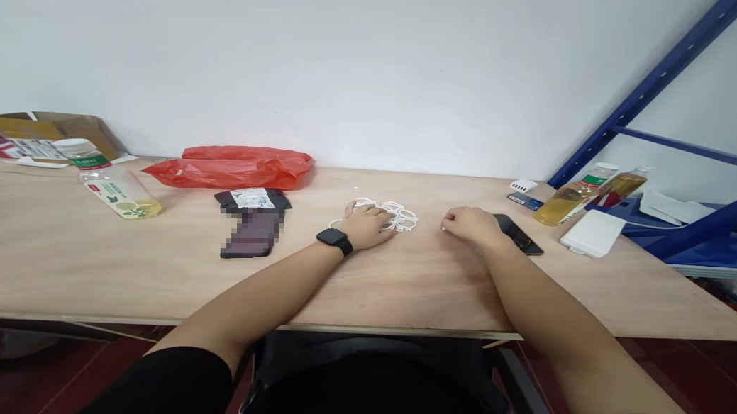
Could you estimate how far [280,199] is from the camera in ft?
1.827

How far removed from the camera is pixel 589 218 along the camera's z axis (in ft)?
1.823

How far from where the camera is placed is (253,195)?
0.543 metres

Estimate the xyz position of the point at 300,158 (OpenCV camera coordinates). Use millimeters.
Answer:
(-210, -198, 676)

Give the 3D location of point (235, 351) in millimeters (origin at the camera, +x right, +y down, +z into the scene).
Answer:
(-141, 202, 233)

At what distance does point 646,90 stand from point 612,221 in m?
0.432

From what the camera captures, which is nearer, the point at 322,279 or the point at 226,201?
the point at 322,279

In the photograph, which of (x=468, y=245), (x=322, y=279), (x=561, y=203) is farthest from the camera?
(x=561, y=203)

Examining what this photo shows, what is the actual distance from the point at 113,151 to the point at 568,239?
51.85 inches

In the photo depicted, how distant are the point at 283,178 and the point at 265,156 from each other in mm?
140

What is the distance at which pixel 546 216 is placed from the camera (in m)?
0.569

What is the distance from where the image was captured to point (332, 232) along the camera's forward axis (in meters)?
0.380

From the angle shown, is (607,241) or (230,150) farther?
(230,150)

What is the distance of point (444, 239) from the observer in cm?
48.1

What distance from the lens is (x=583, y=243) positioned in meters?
0.470

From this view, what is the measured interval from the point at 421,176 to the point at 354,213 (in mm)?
382

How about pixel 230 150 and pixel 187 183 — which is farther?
pixel 230 150

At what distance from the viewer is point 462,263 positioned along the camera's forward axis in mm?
427

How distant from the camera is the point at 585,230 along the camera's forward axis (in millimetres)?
511

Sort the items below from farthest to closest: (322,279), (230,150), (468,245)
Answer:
(230,150)
(468,245)
(322,279)

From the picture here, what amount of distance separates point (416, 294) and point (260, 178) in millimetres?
509

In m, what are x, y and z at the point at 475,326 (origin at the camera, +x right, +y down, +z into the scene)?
(0.153, 0.229, 0.314)

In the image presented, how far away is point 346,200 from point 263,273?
33.1 cm
